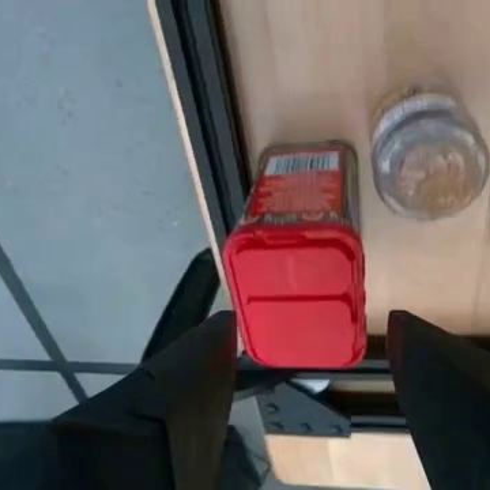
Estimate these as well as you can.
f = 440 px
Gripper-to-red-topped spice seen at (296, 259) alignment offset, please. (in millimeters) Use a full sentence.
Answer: Move the gripper 5 mm to the left and 4 mm up.
